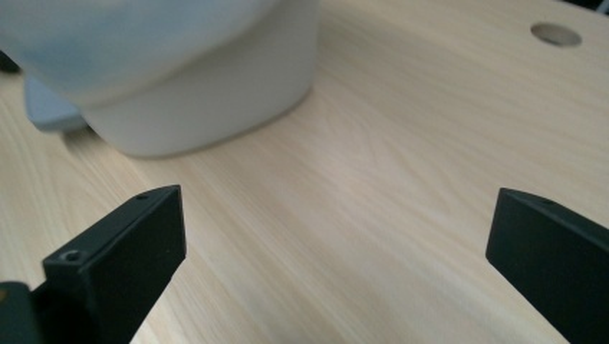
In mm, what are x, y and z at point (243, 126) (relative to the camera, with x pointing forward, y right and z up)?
(232, -45, 33)

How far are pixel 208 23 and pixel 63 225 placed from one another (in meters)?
0.154

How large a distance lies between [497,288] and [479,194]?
0.063 metres

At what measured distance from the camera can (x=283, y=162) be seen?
223mm

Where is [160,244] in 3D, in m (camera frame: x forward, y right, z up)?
(0.078, -0.036, -0.018)

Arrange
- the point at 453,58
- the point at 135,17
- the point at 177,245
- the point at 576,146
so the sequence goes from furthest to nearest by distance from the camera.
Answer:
the point at 453,58 → the point at 576,146 → the point at 135,17 → the point at 177,245

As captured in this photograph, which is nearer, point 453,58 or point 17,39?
point 17,39

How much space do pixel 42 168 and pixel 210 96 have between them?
0.135m

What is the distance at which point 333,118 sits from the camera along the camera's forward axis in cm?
25.1

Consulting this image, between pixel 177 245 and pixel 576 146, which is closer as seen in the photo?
pixel 177 245

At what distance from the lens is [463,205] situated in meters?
0.204

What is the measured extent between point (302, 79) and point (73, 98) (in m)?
0.147

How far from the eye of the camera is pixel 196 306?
165 millimetres

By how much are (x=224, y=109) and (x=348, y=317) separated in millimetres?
149

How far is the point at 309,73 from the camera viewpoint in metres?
0.250

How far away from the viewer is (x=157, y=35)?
13.8cm

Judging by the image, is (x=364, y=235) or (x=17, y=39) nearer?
(x=17, y=39)

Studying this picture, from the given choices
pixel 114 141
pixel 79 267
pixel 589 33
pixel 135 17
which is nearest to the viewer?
pixel 79 267

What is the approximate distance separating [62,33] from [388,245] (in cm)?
19.2

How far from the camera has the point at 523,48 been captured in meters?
0.314

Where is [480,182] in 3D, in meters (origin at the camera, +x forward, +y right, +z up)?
(0.215, 0.122, -0.008)

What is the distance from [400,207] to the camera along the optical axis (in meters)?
0.203

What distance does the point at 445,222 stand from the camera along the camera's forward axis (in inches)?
7.74
